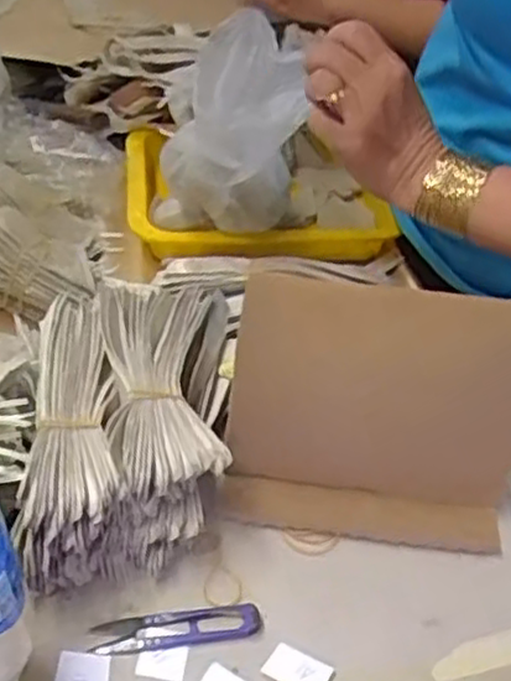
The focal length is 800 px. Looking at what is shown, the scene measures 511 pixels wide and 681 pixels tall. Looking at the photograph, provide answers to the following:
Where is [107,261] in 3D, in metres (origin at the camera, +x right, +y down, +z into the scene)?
(-0.131, -0.069, 0.715)

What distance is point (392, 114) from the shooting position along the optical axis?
0.55 m

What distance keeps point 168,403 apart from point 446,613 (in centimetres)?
21.7

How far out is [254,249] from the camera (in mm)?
714

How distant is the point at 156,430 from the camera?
481mm

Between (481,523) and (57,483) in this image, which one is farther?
(481,523)

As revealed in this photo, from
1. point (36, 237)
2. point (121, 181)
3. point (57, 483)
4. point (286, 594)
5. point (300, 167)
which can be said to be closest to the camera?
point (57, 483)

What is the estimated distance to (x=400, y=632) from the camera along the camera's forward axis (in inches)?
19.01

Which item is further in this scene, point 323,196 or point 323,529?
point 323,196

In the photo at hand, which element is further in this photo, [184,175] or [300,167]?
[300,167]

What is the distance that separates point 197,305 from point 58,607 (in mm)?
241

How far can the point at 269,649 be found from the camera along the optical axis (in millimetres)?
469

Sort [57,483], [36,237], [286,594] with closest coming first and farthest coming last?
[57,483], [286,594], [36,237]

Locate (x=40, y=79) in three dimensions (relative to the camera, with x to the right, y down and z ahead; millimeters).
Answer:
(-243, -293, 925)

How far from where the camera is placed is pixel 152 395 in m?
0.50

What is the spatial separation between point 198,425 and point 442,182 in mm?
228

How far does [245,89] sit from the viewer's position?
619mm

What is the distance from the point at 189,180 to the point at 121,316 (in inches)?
5.85

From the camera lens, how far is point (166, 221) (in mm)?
722

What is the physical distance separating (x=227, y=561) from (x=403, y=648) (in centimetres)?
12.1

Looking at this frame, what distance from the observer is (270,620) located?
482 millimetres

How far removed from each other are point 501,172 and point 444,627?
0.29m

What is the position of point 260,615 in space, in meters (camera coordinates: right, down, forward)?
(0.003, 0.168, 0.482)
